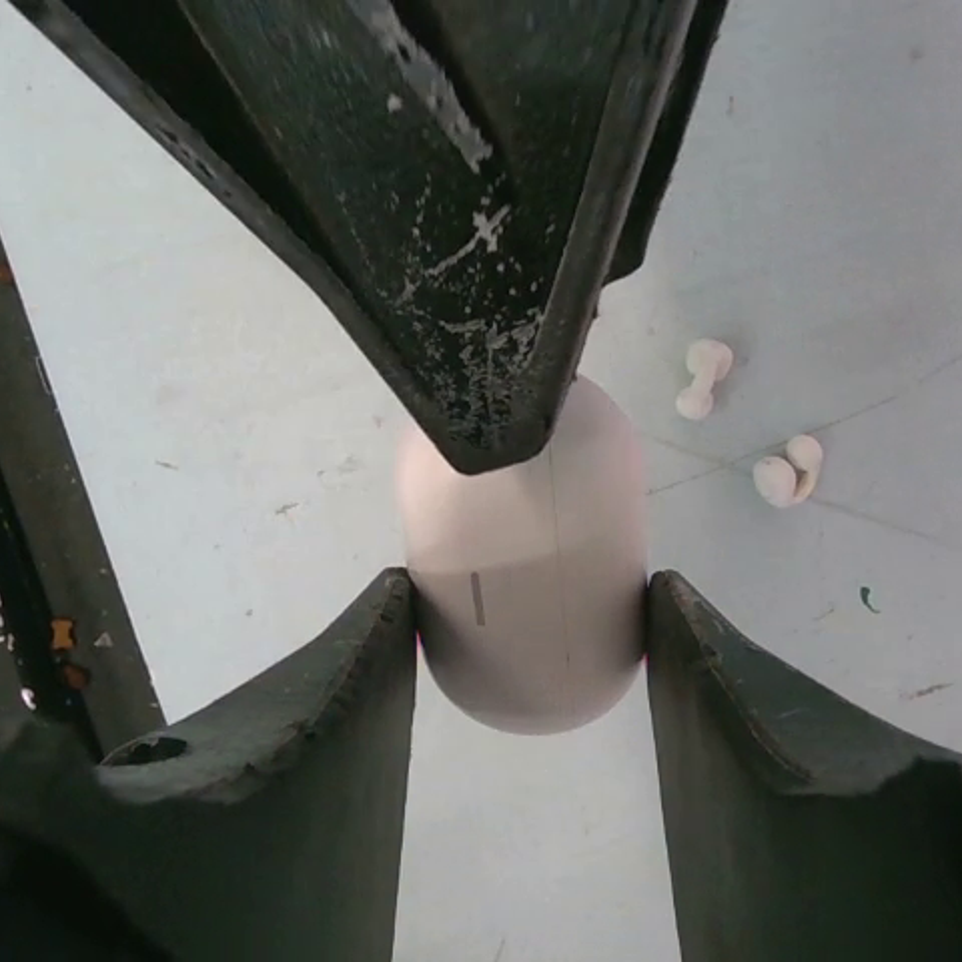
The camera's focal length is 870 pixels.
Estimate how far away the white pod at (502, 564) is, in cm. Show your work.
Physical span ≈ 3.7 cm
Endpoints: (411, 577), (643, 544)
Span in the image = sqrt((643 - 411)^2 + (577 - 544)^2) = 234 px
Depth = focal length * physical span / span in the image = 870 * 3.7 / 234 = 13.8 cm
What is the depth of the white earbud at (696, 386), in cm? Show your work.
Physical span ≈ 2.8 cm
Endpoints: (683, 416), (717, 341)
Span in the image = sqrt((717 - 683)^2 + (416 - 341)^2) = 82 px
Depth = focal length * physical span / span in the image = 870 * 2.8 / 82 = 29.7 cm
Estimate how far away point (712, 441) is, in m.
0.310
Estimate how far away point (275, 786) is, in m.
0.062
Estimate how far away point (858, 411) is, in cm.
32.1
